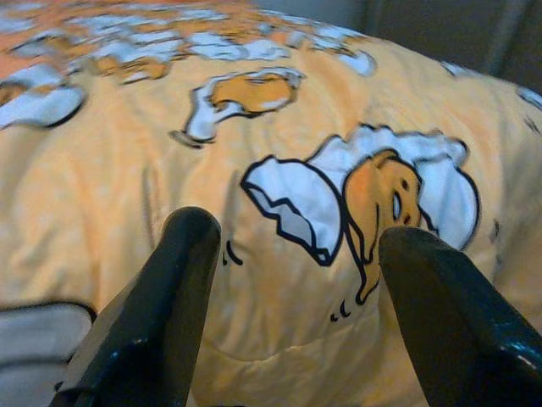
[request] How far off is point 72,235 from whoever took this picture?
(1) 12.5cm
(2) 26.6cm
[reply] (2) 26.6cm
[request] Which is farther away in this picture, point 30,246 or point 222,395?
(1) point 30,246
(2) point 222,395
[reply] (2) point 222,395
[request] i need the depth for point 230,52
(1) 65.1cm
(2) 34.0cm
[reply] (1) 65.1cm
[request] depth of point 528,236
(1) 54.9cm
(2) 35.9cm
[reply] (1) 54.9cm
